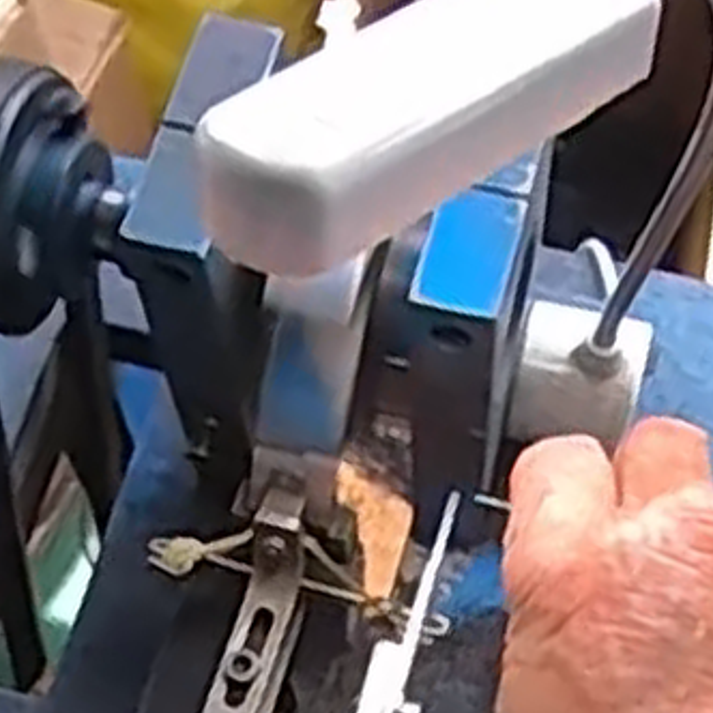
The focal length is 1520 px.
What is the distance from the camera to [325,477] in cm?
36.3

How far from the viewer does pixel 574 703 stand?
269mm

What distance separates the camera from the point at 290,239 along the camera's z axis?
0.21 meters

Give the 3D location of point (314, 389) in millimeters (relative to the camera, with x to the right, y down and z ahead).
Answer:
(-10, 8, 354)

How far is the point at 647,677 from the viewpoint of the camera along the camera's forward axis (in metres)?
0.27

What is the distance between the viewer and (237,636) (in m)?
0.36

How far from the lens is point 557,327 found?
1.376 ft

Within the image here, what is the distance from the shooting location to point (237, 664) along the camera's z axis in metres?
0.35

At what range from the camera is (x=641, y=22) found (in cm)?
25.1

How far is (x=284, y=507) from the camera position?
1.175ft

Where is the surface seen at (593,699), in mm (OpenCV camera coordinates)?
(43, 61, 268)

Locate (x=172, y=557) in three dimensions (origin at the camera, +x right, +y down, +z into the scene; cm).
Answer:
(-4.5, 4.9, 37.1)
